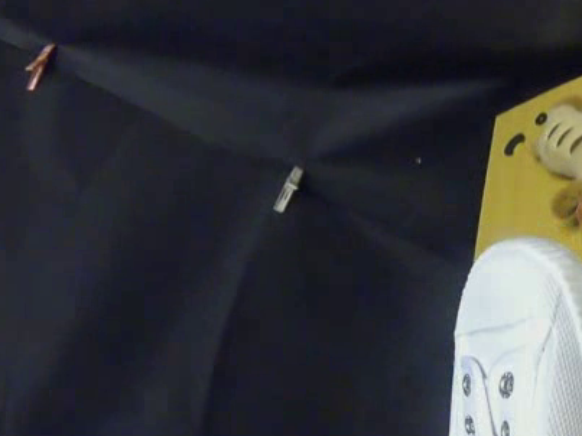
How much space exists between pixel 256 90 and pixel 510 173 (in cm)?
59.2

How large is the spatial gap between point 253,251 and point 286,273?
8.8 cm

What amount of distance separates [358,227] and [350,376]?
0.365 meters

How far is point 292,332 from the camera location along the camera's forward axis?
3.033 ft

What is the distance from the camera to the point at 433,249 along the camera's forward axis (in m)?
1.039

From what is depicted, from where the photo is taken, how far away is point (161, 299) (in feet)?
3.065

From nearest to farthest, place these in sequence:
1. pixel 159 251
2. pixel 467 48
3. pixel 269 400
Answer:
pixel 467 48 → pixel 269 400 → pixel 159 251

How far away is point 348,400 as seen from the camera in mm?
864

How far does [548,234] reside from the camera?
55.0 centimetres

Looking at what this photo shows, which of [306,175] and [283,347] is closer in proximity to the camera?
[283,347]

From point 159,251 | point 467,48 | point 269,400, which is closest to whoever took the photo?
point 467,48

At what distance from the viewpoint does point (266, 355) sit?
0.897m

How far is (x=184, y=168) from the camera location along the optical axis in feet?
3.500

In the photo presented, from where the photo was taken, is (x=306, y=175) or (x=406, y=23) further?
(x=306, y=175)

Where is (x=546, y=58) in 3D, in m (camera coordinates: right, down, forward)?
(0.393, -0.334, 0.697)

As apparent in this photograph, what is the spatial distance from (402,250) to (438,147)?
270mm

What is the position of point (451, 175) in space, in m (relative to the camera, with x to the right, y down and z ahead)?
(0.357, -0.113, 1.035)

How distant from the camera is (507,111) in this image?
0.805 meters

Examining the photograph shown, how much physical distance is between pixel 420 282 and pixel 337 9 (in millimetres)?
671

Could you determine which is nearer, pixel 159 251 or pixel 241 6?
pixel 241 6

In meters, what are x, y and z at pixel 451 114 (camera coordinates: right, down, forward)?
(0.306, -0.246, 0.916)

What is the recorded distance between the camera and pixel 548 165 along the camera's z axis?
562mm

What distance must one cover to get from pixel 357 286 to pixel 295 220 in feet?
0.692
